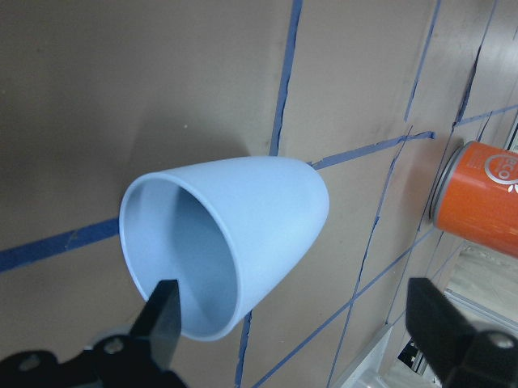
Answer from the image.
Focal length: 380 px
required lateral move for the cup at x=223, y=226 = left
